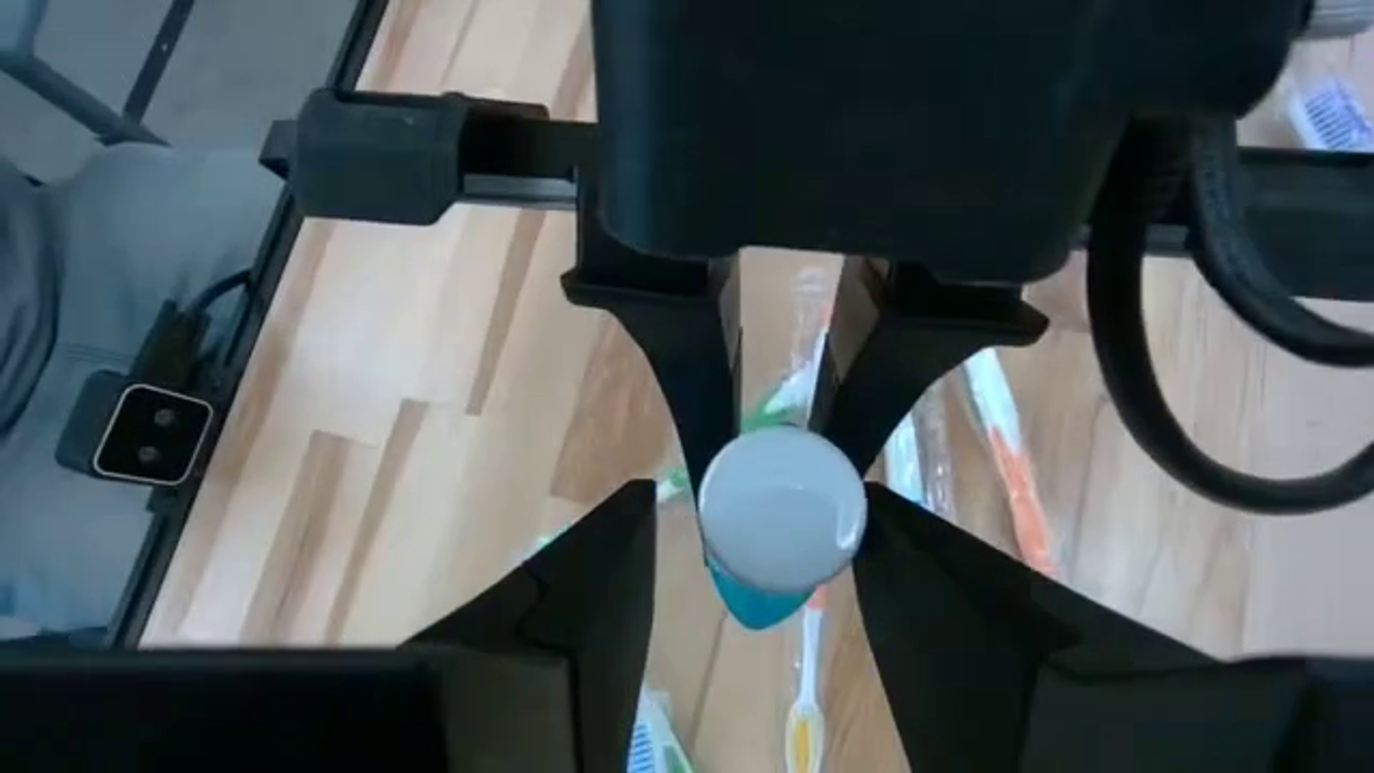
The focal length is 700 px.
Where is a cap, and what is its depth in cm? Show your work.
Pixel: (784, 512)
Endpoints: (698, 508), (866, 508)
Apparent span = 866 - 698 = 168 px
True span ≈ 2.2 cm
Depth = focal length × true span / apparent span = 700 × 2.2 / 168 = 9.2 cm
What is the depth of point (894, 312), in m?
0.115
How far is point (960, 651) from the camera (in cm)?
7.0
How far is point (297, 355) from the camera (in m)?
0.355
